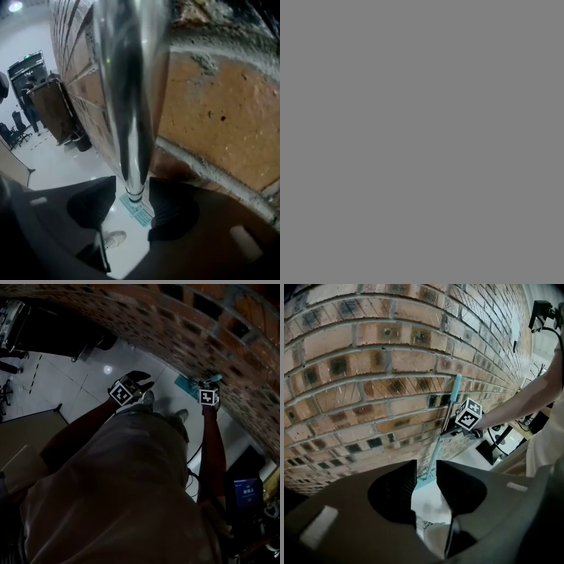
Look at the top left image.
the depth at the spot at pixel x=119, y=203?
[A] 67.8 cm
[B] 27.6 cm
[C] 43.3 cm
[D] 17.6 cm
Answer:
A
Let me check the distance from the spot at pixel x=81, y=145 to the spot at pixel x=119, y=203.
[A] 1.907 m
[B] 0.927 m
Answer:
B
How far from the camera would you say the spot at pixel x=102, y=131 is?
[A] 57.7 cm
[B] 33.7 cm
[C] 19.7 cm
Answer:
C
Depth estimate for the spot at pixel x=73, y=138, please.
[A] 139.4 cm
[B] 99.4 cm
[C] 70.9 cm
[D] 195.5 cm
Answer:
B
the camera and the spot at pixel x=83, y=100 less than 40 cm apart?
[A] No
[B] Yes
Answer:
B
